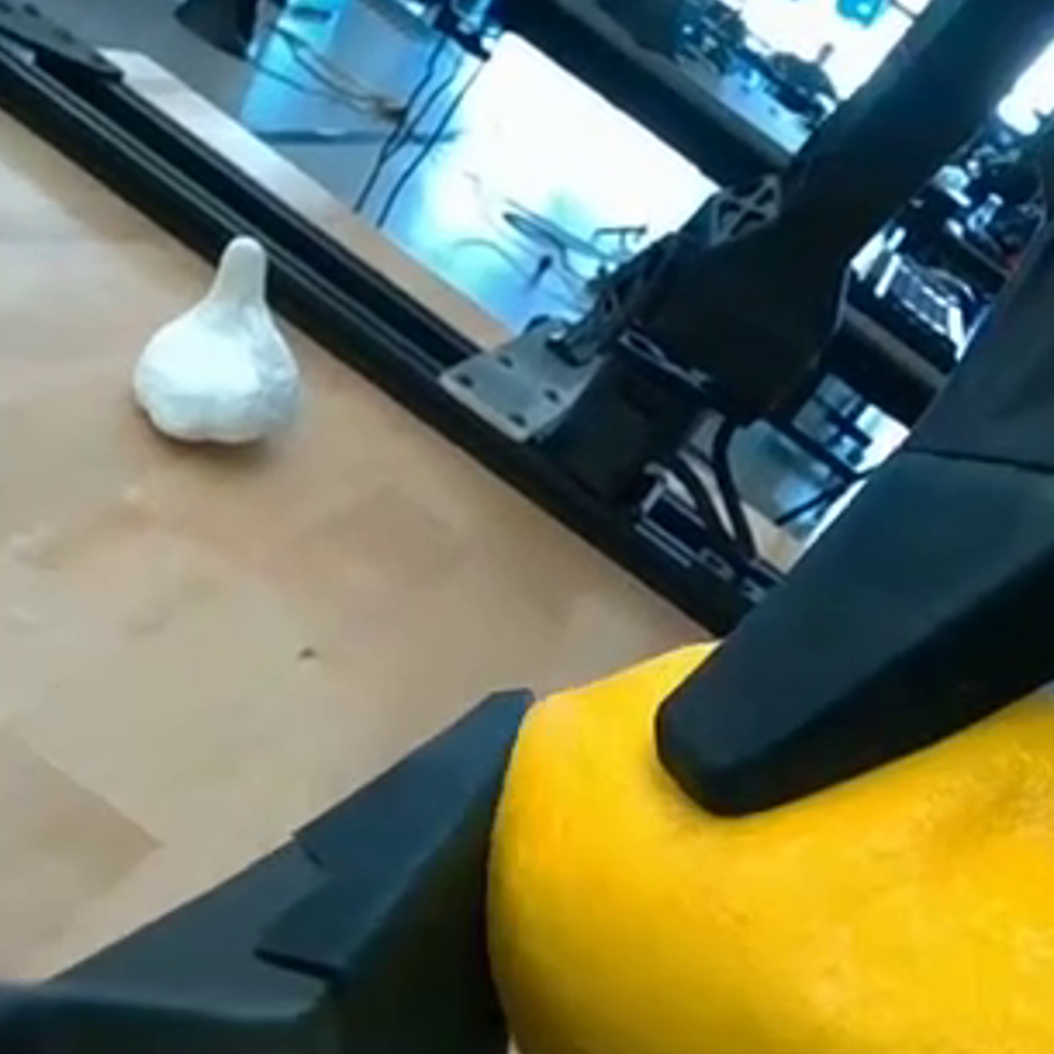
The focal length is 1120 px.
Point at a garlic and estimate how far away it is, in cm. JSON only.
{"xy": [219, 374], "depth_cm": 39.2}
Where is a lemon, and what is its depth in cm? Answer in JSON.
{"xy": [903, 976], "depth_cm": 6.9}
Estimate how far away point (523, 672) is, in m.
0.42
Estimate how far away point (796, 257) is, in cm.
47.0
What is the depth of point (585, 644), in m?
0.47
